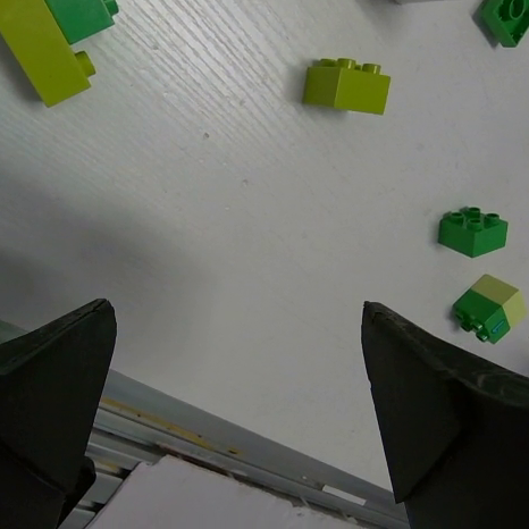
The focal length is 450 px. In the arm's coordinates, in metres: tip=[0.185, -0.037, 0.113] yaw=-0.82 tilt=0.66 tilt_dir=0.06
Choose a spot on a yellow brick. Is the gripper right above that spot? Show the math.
Yellow brick: at (58, 72)
Spot straight below the gripper: (156, 223)
Error right in the image ≈ -0.039 m
Error up in the image ≈ 0.075 m
Image right, in the arm's axes = (cos(yaw), sin(yaw)) = (cos(-0.82), sin(-0.82)) = (0.682, -0.731)
Image up, in the arm's axes = (-sin(yaw), cos(yaw)) = (0.731, 0.682)
Move = error right × image right + error up × image up = -0.039 × (0.682, -0.731) + 0.075 × (0.731, 0.682) = (0.028, 0.080) m
Goal = tip + move = (0.185, -0.037) + (0.028, 0.080) = (0.213, 0.043) m
Length of the move = √(0.028² + 0.080²) = 0.085 m
Lined up (within 0.02 m)? 0.085 ≥ 0.02, so no
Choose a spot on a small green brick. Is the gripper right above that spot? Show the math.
Small green brick: at (471, 233)
Spot straight below the gripper: (156, 223)
Error right in the image ≈ 0.205 m
Error up in the image ≈ -0.025 m
Image right, in the arm's axes = (cos(yaw), sin(yaw)) = (cos(-0.82), sin(-0.82)) = (0.682, -0.731)
Image up, in the arm's axes = (-sin(yaw), cos(yaw)) = (0.731, 0.682)
Move = error right × image right + error up × image up = 0.205 × (0.682, -0.731) + (-0.025) × (0.731, 0.682) = (0.122, -0.167) m
Goal = tip + move = (0.185, -0.037) + (0.122, -0.167) = (0.307, -0.204) m
Length of the move = √(0.122² + (-0.167)²) = 0.207 m
Lined up (within 0.02 m)? 0.207 ≥ 0.02, so no
